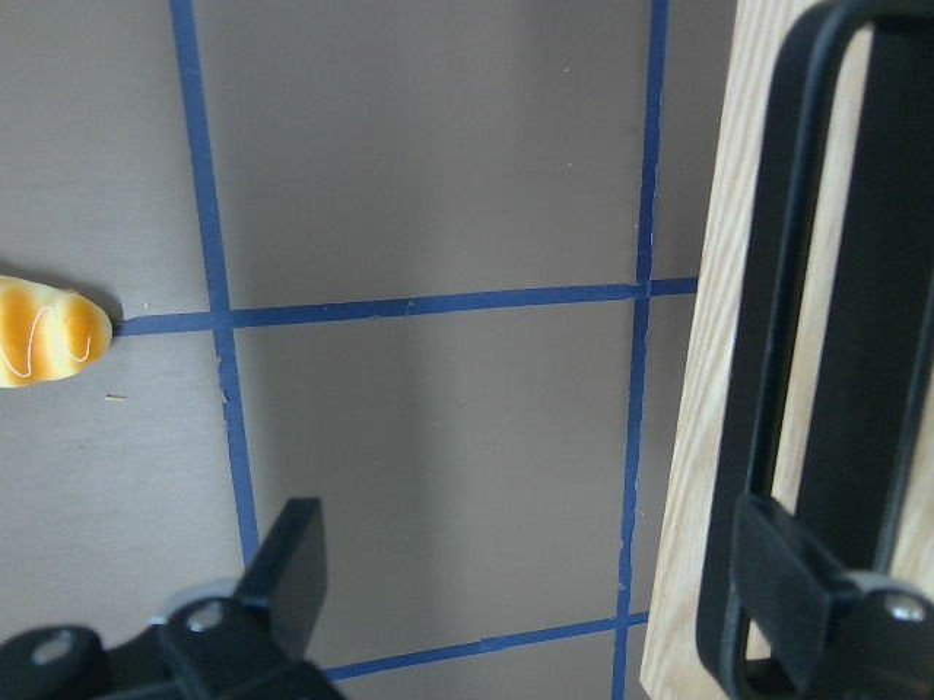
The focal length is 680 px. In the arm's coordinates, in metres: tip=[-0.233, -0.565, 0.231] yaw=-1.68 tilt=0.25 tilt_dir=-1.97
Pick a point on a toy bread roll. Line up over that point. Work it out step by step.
Toy bread roll: pixel (53, 331)
Going straight down, the gripper lands at: (408, 307)
Gap right in the picture ≈ -0.169 m
Gap up in the picture ≈ 0.005 m, after correcting for the viewing angle (in raw pixels, the point is below the landing spot)
Picture right, in the arm's axes = (cos(yaw), sin(yaw)) = (cos(-1.68), sin(-1.68)) = (-0.109, -0.994)
Picture up, in the arm's axes = (-sin(yaw), cos(yaw)) = (0.994, -0.109)
Move = gap right × picture right + gap up × picture up = -0.169 × (-0.109, -0.994) + 0.005 × (0.994, -0.109) = (0.023, 0.167) m
New position = tip + move = (-0.233, -0.565) + (0.023, 0.167) = (-0.210, -0.398) m
Distance to move = √(0.023² + 0.167²) = 0.169 m
Lined up before the move (within 0.02 m)? 0.169 ≥ 0.02, so no
